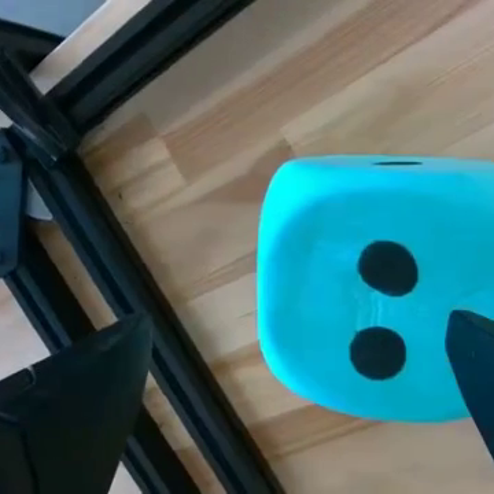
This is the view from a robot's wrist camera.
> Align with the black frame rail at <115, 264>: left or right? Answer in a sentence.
Measured against the claw, the black frame rail at <115, 264> lies left.
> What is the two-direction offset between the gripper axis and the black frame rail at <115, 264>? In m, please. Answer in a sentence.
To line the gripper up with the black frame rail at <115, 264> in its own frame, it should move 0.088 meters to the left and 0.031 meters down.
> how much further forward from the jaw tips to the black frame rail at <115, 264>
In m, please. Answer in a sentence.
The forward offset of the black frame rail at <115, 264> from the gripper's fingertips along the approach axis is 0.122 meters.
